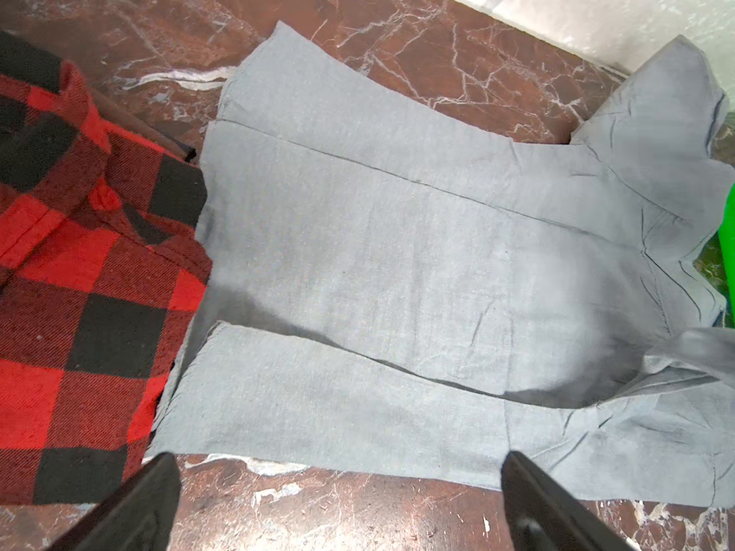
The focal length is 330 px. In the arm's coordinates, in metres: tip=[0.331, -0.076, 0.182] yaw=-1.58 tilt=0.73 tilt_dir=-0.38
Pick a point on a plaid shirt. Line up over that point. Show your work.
Plaid shirt: at (43, 271)
Where the gripper would land: (270, 403)
Gap right in the image: about -0.126 m
Gap up in the image: about 0.073 m
Image right, in the arm's axes = (cos(yaw), sin(yaw)) = (cos(-1.58), sin(-1.58)) = (-0.009, -1.000)
Image up, in the arm's axes = (-sin(yaw), cos(yaw)) = (1.000, -0.009)
Move = gap right * image right + gap up * image up = -0.126 * (-0.009, -1.000) + 0.073 * (1.000, -0.009) = (0.074, 0.125) m
Goal = tip + move = (0.331, -0.076) + (0.074, 0.125) = (0.405, 0.049) m
Length of the move = sqrt(0.074^2 + 0.125^2) = 0.145 m
Lined up before moving (within 0.02 m)? 0.145 >= 0.02, so no
